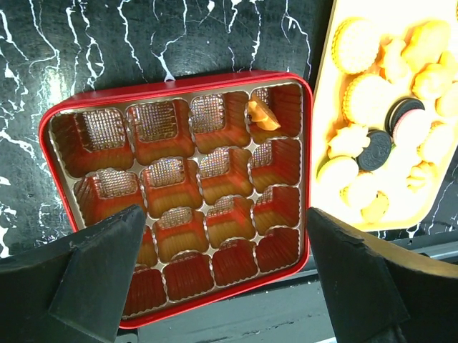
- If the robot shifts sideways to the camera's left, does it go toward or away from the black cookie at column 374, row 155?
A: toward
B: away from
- B
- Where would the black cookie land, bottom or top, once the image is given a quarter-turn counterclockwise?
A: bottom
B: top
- B
